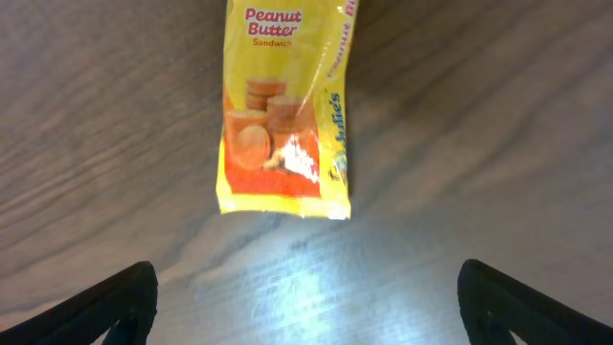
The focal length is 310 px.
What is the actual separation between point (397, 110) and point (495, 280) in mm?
85

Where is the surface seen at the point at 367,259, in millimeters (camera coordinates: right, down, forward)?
(33, 46, 161)

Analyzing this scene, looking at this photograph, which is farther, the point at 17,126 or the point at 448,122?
the point at 17,126

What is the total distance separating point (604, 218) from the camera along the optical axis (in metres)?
0.139

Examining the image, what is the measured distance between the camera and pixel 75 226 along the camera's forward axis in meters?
0.185

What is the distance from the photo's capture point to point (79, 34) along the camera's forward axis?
159mm

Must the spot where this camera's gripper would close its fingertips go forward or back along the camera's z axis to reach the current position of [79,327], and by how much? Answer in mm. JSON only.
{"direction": "back", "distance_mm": 29}

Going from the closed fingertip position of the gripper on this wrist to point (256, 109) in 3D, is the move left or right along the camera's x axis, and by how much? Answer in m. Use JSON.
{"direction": "left", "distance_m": 0.020}

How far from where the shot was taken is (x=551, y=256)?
145 millimetres

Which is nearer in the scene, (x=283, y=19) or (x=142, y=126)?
(x=283, y=19)

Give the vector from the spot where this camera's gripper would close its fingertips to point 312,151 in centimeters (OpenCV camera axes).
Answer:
(0.4, -4.3, 4.1)

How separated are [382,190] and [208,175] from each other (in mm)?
90

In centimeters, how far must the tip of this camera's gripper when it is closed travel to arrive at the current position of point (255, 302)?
9.5

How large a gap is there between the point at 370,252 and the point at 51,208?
188 mm

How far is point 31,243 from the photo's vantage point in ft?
0.632

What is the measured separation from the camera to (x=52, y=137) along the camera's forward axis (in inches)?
6.87

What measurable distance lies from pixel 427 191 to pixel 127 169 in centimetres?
15.9

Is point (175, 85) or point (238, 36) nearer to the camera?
point (238, 36)

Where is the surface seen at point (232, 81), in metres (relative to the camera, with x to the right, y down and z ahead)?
(-0.030, -0.038, 0.131)

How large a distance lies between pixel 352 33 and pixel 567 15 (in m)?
0.086

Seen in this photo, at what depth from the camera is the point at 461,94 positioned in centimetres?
13.7

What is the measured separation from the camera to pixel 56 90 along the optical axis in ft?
0.551

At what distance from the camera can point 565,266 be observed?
0.145 meters

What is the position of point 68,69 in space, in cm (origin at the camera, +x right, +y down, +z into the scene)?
(-12.6, -5.4, 16.4)

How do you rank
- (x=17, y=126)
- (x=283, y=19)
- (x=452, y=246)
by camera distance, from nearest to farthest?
(x=283, y=19) → (x=452, y=246) → (x=17, y=126)

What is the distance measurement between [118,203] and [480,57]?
0.199 m

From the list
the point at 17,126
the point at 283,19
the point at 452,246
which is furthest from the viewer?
the point at 17,126
